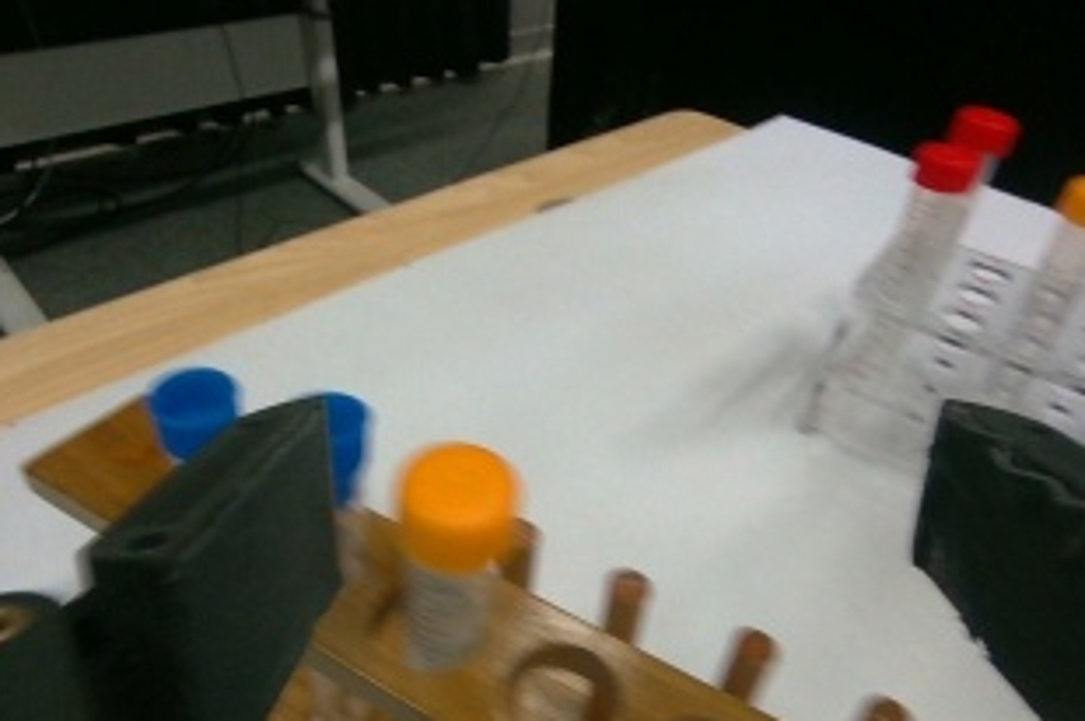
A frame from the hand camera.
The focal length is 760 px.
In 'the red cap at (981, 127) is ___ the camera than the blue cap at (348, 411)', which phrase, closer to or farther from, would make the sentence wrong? closer to
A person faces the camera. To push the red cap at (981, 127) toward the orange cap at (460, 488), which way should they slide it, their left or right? right
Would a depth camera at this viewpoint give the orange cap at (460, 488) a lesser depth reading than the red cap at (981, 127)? yes
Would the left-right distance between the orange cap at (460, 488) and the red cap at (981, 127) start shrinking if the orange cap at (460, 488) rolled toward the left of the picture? no
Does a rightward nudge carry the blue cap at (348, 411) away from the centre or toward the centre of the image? toward the centre
